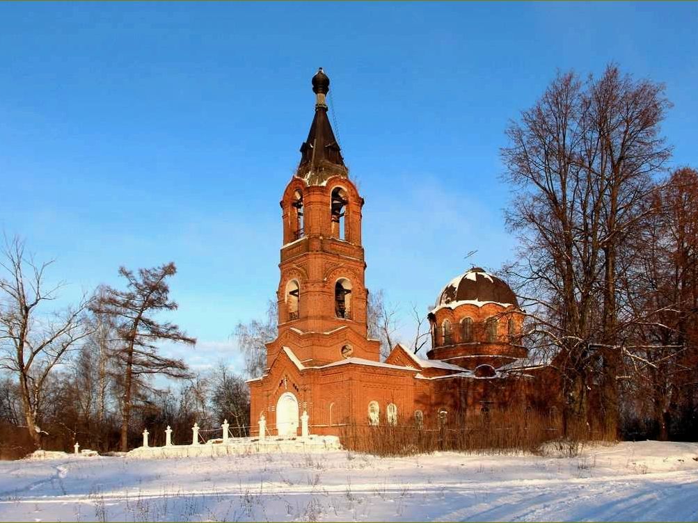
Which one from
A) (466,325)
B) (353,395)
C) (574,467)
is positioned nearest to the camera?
(574,467)

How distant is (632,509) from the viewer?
8.74 meters

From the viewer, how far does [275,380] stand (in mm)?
30630

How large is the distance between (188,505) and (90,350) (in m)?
32.1

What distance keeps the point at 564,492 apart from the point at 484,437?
26.0 feet

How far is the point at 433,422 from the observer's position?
28.7m

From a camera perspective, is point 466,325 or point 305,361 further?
point 466,325

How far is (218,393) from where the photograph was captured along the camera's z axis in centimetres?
5087

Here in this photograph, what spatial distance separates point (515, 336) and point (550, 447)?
383 centimetres

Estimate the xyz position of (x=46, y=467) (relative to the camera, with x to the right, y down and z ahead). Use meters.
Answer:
(-7.37, 5.02, 16.48)

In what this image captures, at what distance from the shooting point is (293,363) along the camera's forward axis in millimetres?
29445

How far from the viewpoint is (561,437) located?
18665 millimetres

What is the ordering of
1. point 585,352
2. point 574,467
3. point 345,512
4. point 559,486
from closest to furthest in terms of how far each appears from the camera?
point 345,512 → point 559,486 → point 574,467 → point 585,352

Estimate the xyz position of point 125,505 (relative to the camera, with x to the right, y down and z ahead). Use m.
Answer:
(-3.13, 3.42, 9.45)

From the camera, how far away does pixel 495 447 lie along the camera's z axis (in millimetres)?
17835

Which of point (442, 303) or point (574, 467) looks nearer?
point (574, 467)

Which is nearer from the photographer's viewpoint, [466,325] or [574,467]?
[574,467]

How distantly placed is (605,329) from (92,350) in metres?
29.2

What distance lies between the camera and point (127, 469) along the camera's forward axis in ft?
51.5

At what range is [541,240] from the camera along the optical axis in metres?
21.2

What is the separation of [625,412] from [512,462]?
12.4 m

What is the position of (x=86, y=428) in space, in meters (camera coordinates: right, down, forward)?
(-13.36, 8.53, 34.35)

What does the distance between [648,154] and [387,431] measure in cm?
1214
